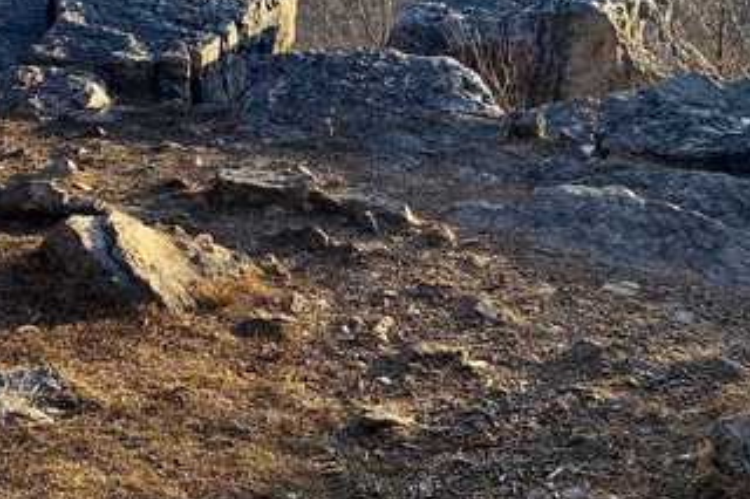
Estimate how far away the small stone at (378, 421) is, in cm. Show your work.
Opposite edges: (349, 424), (414, 418)
Physical size ≈ 16.6 cm
Apparent size = √((414 − 349)² + (424 − 418)²) = 65 px
Focal length ≈ 1180 px
Distance from the camera = focal length × physical size ÷ apparent size = 1180 × 16.6 ÷ 65 = 301.4 cm
